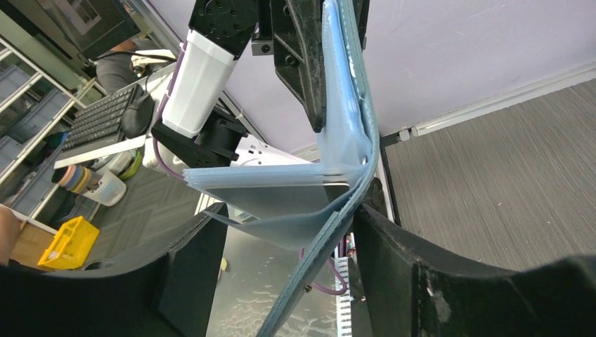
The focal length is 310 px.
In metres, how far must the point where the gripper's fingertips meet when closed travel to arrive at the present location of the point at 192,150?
0.326

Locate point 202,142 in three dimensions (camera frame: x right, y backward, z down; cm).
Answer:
(-14.0, -46.1, -4.6)

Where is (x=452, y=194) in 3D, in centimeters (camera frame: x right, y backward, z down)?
(29.7, -56.6, 4.1)

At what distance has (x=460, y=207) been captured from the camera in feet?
1.783

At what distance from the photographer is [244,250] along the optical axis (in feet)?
2.438

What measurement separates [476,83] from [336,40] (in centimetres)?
69.4

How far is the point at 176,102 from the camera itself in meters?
0.393

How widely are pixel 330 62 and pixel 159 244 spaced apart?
0.362ft

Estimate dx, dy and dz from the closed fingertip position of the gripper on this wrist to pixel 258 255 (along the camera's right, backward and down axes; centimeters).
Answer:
(-7.9, -56.2, 17.6)

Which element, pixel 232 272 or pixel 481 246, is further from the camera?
pixel 232 272

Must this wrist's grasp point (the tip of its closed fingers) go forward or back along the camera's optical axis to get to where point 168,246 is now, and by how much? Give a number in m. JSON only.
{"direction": "back", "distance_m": 0.060}

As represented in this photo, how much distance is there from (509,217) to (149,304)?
0.573 metres

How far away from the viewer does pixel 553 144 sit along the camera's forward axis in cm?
52.7

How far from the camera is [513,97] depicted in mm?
645

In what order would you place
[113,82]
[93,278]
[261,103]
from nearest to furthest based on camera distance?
[93,278]
[261,103]
[113,82]

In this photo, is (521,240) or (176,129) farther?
(521,240)

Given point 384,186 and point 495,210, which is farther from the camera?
point 384,186

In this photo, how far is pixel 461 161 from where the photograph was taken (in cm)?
59.9

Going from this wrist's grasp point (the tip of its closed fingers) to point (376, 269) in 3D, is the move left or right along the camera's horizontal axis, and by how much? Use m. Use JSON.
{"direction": "right", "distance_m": 0.032}

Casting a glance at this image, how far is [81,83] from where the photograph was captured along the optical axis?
3.915 meters

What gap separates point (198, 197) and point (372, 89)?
2.042 meters

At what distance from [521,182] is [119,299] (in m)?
0.624

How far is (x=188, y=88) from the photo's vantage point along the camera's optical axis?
14.59 inches

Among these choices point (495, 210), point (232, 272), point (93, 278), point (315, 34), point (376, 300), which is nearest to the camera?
point (93, 278)

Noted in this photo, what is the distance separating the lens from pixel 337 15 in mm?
146

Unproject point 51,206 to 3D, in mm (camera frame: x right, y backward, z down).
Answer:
(-2591, -3210, 369)

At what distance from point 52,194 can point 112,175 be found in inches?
23.28
